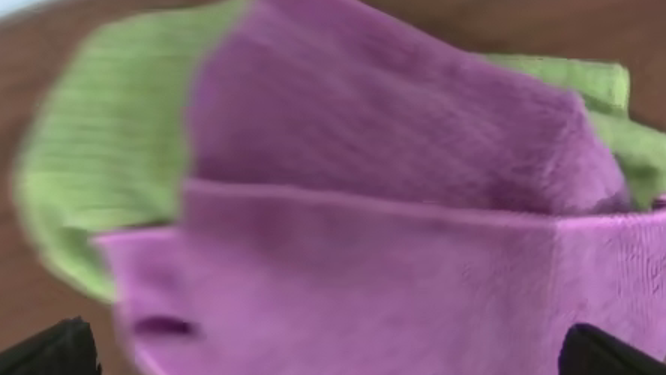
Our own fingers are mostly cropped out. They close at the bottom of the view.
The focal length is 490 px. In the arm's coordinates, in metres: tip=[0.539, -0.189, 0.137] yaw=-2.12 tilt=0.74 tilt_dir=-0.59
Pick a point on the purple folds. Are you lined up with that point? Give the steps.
Purple folds: pixel (402, 305)
Where the gripper would land if lowered straight down: (312, 350)
Error right in the picture ≈ 0.035 m
Error up in the picture ≈ 0.017 m
Picture right, in the arm's axes = (cos(yaw), sin(yaw)) = (cos(-2.12), sin(-2.12)) = (-0.522, -0.853)
Picture up, in the arm's axes = (-sin(yaw), cos(yaw)) = (0.853, -0.522)
Move = error right · picture right + error up · picture up = 0.035 · (-0.522, -0.853) + 0.017 · (0.853, -0.522) = (-0.004, -0.039) m
New position = tip + move = (0.539, -0.189) + (-0.004, -0.039) = (0.535, -0.228) m
Length of the move = √((-0.004)² + (-0.039)²) = 0.039 m
Lined up (within 0.02 m)? 0.039 ≥ 0.02, so no
